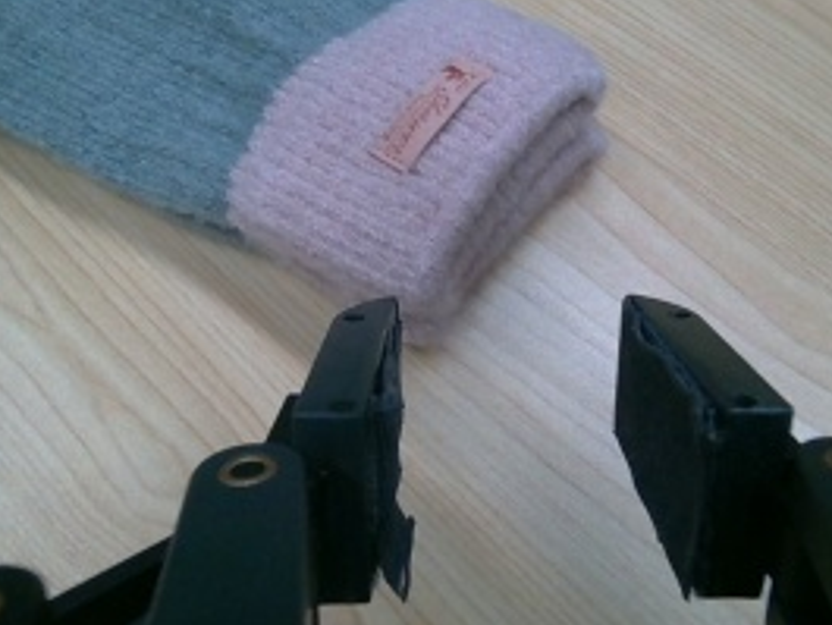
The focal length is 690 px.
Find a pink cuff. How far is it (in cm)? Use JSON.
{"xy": [394, 233], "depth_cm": 13.5}
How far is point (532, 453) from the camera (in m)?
0.157
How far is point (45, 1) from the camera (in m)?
0.173
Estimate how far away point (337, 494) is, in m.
0.072
